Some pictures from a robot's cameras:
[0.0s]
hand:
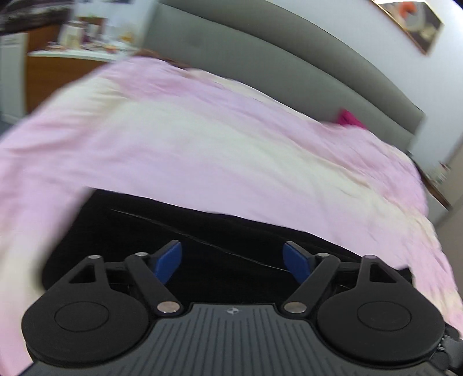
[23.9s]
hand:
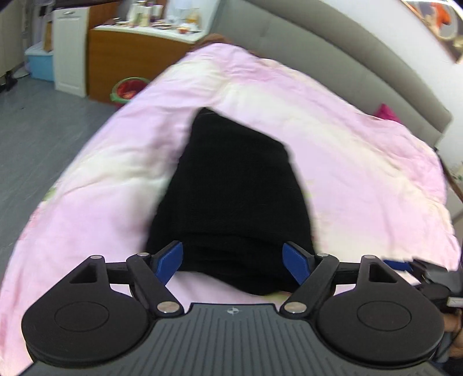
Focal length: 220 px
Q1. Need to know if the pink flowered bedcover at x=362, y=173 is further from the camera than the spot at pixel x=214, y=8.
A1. no

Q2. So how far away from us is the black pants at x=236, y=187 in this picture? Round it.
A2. 10 in

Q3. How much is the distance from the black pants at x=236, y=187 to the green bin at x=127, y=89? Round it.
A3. 47 in

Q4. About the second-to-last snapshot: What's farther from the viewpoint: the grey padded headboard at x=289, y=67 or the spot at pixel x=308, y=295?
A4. the grey padded headboard at x=289, y=67

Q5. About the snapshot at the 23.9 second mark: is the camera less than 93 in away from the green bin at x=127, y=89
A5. yes

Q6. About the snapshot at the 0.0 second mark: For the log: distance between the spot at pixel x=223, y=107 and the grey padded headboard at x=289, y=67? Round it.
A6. 23 in

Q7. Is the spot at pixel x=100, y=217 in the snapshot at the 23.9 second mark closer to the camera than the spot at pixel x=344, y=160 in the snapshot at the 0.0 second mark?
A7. yes

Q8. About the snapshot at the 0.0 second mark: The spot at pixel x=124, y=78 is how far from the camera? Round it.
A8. 20 in

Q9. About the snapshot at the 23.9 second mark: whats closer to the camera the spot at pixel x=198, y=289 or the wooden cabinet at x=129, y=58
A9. the spot at pixel x=198, y=289

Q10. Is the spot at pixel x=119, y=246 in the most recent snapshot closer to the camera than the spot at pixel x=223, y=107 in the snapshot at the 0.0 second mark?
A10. yes

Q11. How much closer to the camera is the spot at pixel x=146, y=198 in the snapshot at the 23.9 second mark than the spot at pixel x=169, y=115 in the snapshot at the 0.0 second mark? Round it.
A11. 8 in

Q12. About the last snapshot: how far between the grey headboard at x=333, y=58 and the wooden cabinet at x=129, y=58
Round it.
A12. 47 in

